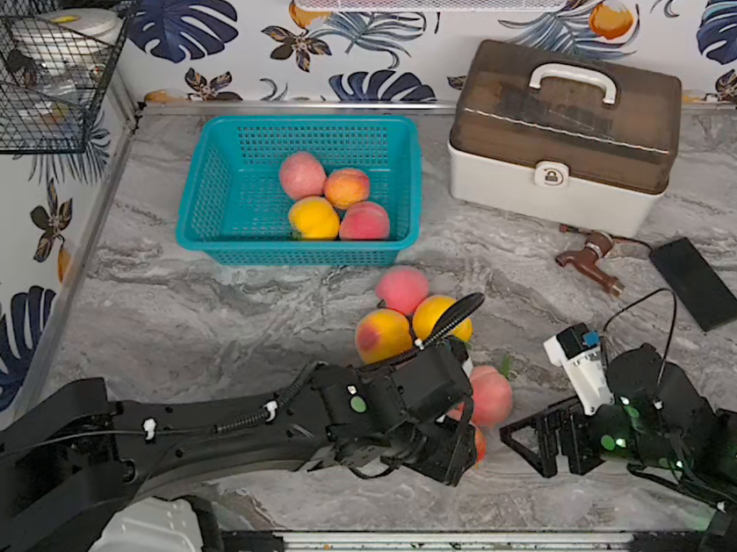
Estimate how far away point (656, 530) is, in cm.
79.6
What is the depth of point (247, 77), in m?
1.246
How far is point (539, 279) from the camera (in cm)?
101.6
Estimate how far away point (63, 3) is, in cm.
94.0
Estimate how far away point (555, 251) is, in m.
1.043
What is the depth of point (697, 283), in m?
0.990
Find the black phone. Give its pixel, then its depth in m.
(706, 295), 0.982 m
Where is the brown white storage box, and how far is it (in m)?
(583, 139), 0.915 m
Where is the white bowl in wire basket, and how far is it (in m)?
(62, 39), 0.811 m
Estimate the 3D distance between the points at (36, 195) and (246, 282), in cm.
34.4
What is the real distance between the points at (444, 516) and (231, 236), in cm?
52.4
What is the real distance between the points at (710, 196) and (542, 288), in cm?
35.4
